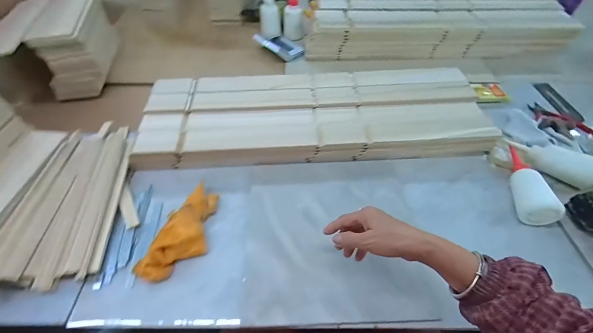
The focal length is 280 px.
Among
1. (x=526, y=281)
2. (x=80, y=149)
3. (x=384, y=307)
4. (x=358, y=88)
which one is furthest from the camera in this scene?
(x=358, y=88)

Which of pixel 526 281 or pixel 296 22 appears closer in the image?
pixel 526 281

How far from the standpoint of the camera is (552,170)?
55.8 cm

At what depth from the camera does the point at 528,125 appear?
0.661 metres

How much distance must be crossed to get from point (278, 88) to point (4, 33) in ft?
2.215

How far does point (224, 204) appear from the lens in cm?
54.1

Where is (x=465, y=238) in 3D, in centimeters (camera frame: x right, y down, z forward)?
(32.3, 13.7, 53.9)

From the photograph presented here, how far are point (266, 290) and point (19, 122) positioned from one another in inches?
22.84

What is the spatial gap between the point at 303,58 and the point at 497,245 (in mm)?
683

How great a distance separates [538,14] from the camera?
830 millimetres

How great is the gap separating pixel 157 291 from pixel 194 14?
0.899 meters

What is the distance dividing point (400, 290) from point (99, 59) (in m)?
0.892

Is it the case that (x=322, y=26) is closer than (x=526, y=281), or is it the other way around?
(x=526, y=281)

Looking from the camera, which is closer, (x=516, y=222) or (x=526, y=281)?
(x=526, y=281)

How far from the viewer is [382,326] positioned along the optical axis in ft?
1.389

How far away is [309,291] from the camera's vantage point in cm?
44.8

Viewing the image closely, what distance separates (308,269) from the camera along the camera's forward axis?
46.8 centimetres

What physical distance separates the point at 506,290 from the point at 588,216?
13.56 inches

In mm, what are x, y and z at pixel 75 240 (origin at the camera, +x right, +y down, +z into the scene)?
(-372, 124, 474)

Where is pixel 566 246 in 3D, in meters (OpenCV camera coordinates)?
(0.471, 0.140, 0.492)

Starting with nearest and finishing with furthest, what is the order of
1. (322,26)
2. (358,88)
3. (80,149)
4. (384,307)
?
1. (384,307)
2. (80,149)
3. (358,88)
4. (322,26)

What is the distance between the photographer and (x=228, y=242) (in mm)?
495

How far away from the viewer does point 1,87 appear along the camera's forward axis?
0.698 metres
